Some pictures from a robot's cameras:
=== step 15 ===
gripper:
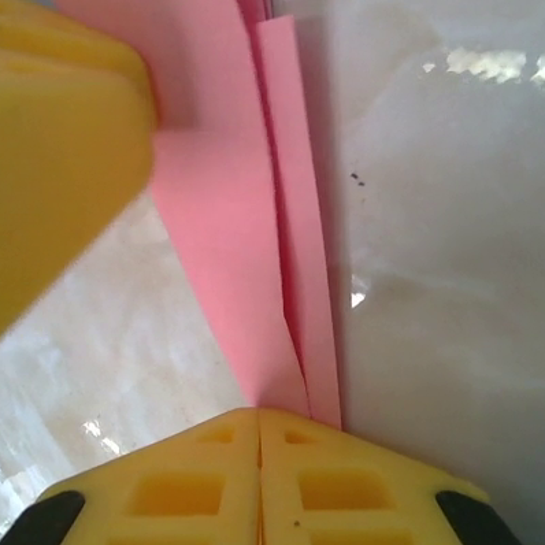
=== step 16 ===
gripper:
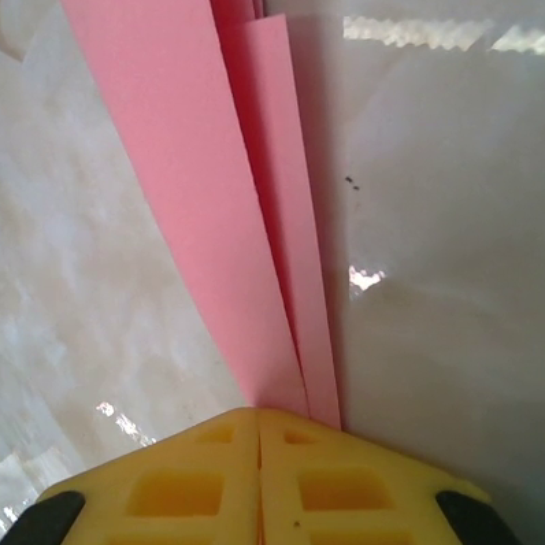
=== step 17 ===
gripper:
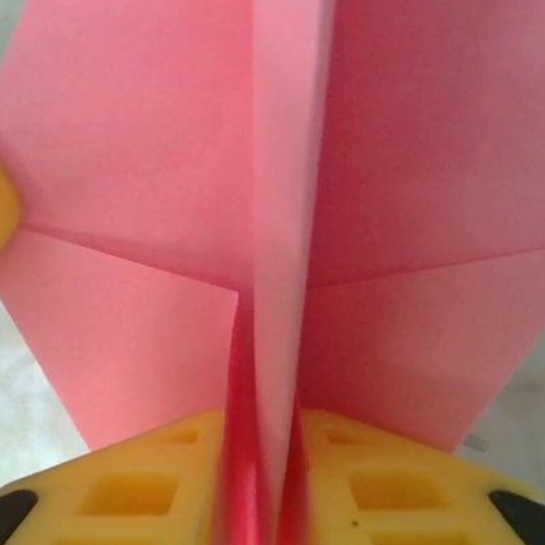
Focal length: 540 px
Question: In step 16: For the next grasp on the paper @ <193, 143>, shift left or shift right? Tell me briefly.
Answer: Left for the paper @ <193, 143>.

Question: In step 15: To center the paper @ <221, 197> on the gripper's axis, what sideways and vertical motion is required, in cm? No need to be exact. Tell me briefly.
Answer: 1 cm left and 4 cm up, roughly.

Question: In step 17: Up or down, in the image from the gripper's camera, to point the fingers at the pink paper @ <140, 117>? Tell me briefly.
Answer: Direction: up.

